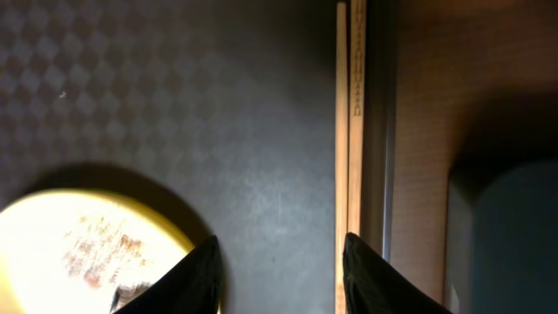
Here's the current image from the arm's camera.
Relative to my fingertips, how far to the side is the chopsticks located at x=348, y=131 in inches? Answer in JSON. Use signs: + is left.

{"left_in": -1.6}

How far forward of the tool tip is the chopsticks located at x=348, y=131, along the tool axis in inches? Answer in JSON.

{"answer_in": 3.3}

I'd like to know the vertical offset, gripper frame, from my fingers' line to the chopsticks located at x=348, y=131. (in inches) Answer in JSON. Count down as positive.

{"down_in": -0.6}

